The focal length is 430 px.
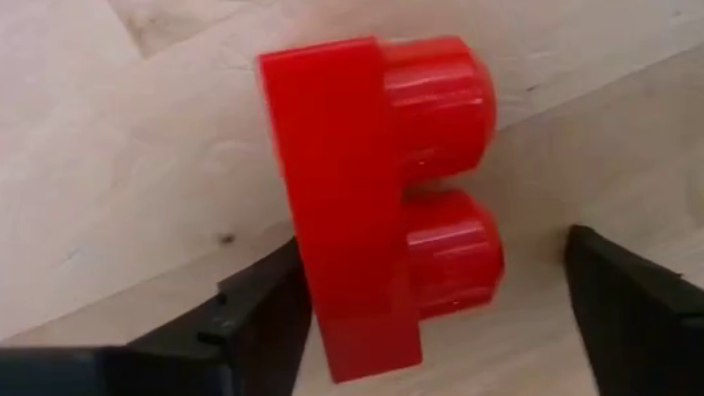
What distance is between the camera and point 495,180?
86 millimetres

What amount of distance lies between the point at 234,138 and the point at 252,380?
0.146 ft

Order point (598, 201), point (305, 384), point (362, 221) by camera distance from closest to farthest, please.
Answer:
point (362, 221)
point (598, 201)
point (305, 384)

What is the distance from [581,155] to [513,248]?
0.079 ft

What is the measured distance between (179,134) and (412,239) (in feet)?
0.163

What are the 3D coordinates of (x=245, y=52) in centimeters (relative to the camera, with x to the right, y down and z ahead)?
(-1.9, -2.7, 7.9)

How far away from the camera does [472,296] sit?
78 millimetres

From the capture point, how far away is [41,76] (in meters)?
0.082

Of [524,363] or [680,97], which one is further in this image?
[524,363]

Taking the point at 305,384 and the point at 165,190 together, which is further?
the point at 305,384

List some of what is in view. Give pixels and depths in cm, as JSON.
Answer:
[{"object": "red two-stud block", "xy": [370, 196], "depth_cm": 6.4}]

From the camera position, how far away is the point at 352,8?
7.5 cm

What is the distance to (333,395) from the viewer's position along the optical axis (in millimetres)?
113

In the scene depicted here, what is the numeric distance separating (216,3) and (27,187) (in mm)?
57

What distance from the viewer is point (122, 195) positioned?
0.092 meters

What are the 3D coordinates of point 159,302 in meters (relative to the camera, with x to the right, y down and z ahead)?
(-0.045, 0.024, 0.103)

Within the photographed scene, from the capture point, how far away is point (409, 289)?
73mm

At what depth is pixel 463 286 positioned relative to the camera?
7.7 centimetres
